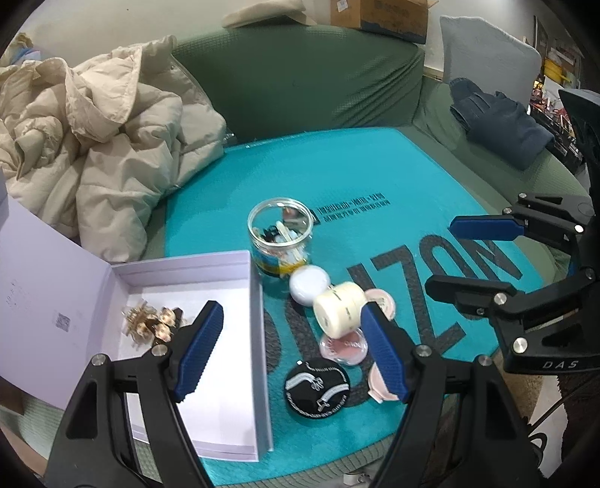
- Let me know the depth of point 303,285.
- Around 26cm.
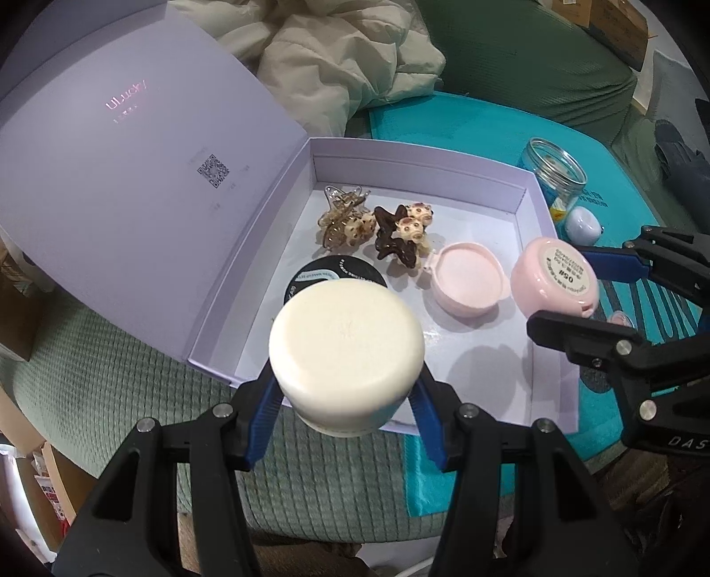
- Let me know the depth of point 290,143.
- Around 21cm.
